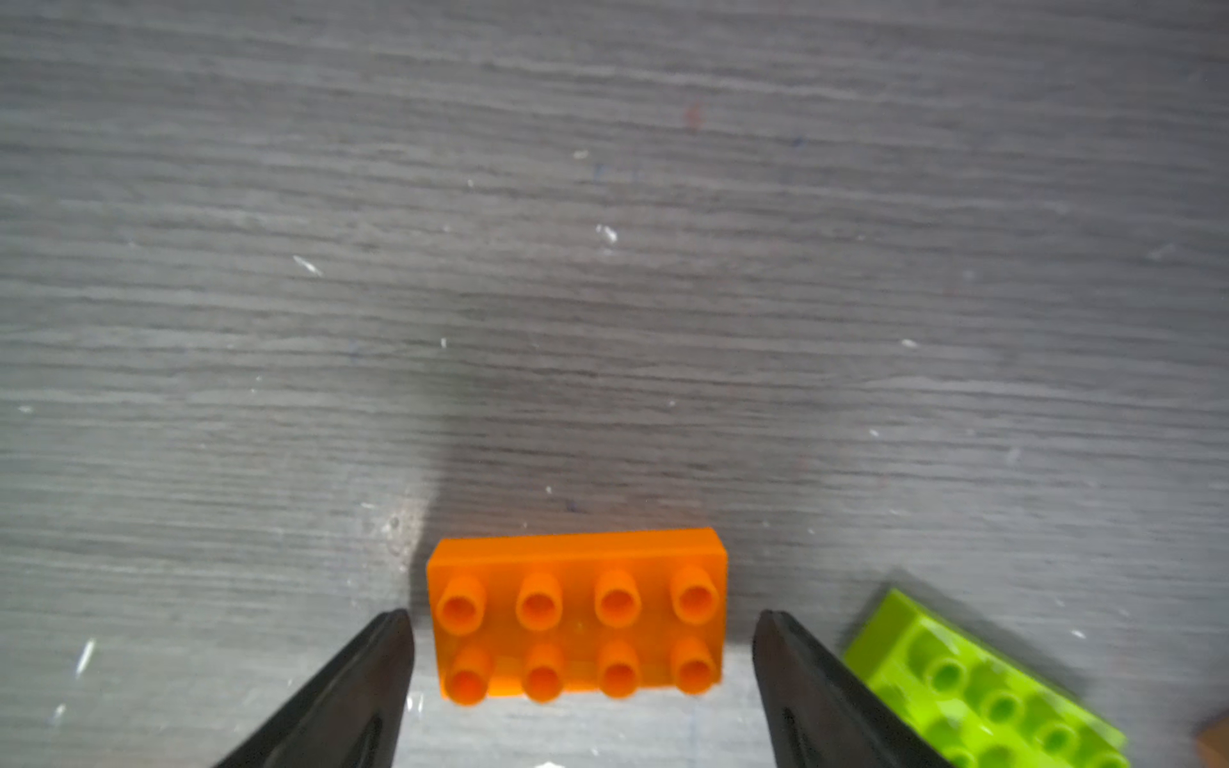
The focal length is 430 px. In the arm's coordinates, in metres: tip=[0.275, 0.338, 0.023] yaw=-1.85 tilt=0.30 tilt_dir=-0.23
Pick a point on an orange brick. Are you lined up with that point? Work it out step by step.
Orange brick: pixel (577, 623)
Spot straight below the gripper: (599, 631)
Error right in the image ~ -0.004 m
Error up in the image ~ 0.006 m
Image right, in the arm's axes = (cos(yaw), sin(yaw)) = (cos(-1.85), sin(-1.85)) = (-0.276, -0.961)
Image up, in the arm's axes = (-sin(yaw), cos(yaw)) = (0.961, -0.276)
Move = error right * image right + error up * image up = -0.004 * (-0.276, -0.961) + 0.006 * (0.961, -0.276) = (0.007, 0.002) m
New position = tip + move = (0.275, 0.338) + (0.007, 0.002) = (0.282, 0.340) m
Length of the move = sqrt(0.007**2 + 0.002**2) = 0.007 m
Lined up (within 0.02 m)? 0.007 < 0.02, so yes
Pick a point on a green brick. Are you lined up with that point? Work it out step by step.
Green brick: pixel (985, 692)
Spot straight below the gripper: (599, 631)
Error right in the image ~ 0.084 m
Error up in the image ~ -0.010 m
Image right, in the arm's axes = (cos(yaw), sin(yaw)) = (cos(-1.85), sin(-1.85)) = (-0.276, -0.961)
Image up, in the arm's axes = (-sin(yaw), cos(yaw)) = (0.961, -0.276)
Move = error right * image right + error up * image up = 0.084 * (-0.276, -0.961) + (-0.010) * (0.961, -0.276) = (-0.033, -0.078) m
New position = tip + move = (0.275, 0.338) + (-0.033, -0.078) = (0.242, 0.260) m
Length of the move = sqrt((-0.033)**2 + (-0.078)**2) = 0.085 m
Lined up (within 0.02 m)? 0.085 >= 0.02, so no
